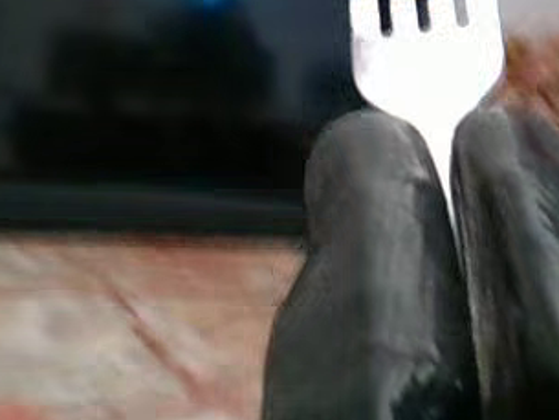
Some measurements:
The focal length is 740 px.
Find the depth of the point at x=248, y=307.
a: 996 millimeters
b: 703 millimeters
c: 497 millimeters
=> b
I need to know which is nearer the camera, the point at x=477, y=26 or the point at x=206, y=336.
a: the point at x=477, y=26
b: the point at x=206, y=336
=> a
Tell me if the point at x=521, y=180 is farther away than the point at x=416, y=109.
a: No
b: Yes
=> a
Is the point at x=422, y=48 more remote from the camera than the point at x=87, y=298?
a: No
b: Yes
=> a
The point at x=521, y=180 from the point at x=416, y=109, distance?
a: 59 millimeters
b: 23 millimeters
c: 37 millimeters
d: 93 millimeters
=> c
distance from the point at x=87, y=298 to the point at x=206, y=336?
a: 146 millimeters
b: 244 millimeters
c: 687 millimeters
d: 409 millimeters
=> a
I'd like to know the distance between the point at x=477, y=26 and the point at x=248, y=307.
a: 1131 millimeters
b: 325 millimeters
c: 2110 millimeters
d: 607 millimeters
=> d
